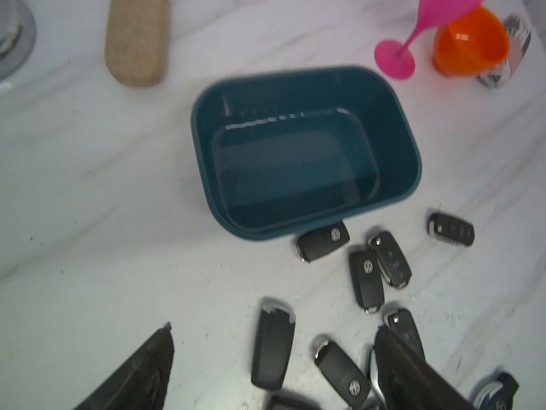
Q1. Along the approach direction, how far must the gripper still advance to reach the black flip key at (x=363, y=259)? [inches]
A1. 6.1 in

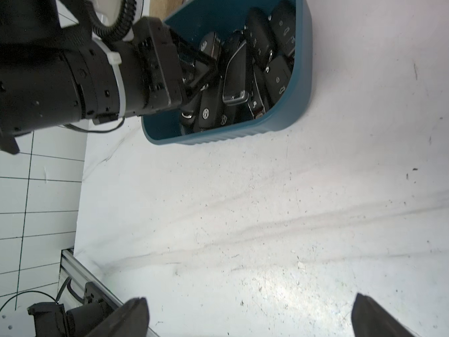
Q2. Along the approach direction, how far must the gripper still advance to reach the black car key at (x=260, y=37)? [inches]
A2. 9.6 in

